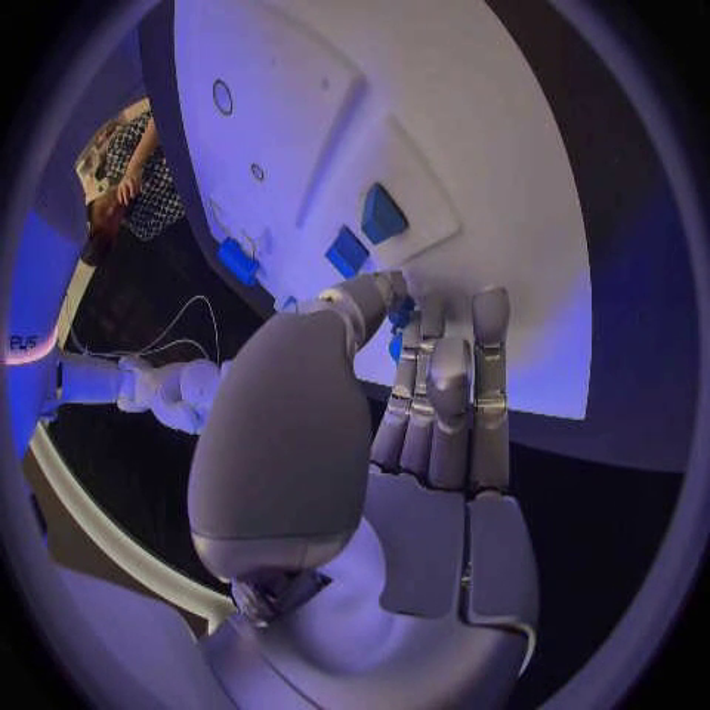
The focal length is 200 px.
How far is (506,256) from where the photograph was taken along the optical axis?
0.078 metres

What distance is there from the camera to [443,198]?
0.074m

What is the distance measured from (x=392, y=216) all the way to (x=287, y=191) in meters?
0.082

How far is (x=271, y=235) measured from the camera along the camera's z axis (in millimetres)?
179

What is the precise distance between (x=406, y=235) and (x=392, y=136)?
0.042 m

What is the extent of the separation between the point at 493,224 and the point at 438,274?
0.141 feet

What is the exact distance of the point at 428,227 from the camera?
0.283ft

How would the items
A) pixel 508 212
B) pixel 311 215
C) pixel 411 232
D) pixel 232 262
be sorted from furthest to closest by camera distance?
pixel 232 262
pixel 311 215
pixel 411 232
pixel 508 212

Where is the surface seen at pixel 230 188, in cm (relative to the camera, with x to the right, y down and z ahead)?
(-12.4, -13.0, 14.5)

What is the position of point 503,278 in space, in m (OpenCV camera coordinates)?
(0.078, -0.033, 0.086)

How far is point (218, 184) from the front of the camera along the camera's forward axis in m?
0.152

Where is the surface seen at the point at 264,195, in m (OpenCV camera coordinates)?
(-0.076, -0.104, 0.132)

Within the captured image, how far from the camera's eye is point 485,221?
0.073 meters

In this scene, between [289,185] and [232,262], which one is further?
[232,262]

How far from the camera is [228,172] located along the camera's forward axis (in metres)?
0.128

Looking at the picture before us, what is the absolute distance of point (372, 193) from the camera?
0.085 m

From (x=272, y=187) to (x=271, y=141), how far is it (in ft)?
0.109

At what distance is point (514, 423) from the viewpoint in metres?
0.185

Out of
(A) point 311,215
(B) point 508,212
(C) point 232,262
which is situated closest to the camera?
(B) point 508,212

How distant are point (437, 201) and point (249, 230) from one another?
18.0cm

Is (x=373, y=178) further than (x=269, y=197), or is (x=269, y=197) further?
(x=269, y=197)

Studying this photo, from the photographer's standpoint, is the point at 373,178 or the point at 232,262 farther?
the point at 232,262

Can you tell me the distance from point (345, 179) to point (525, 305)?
0.115 meters
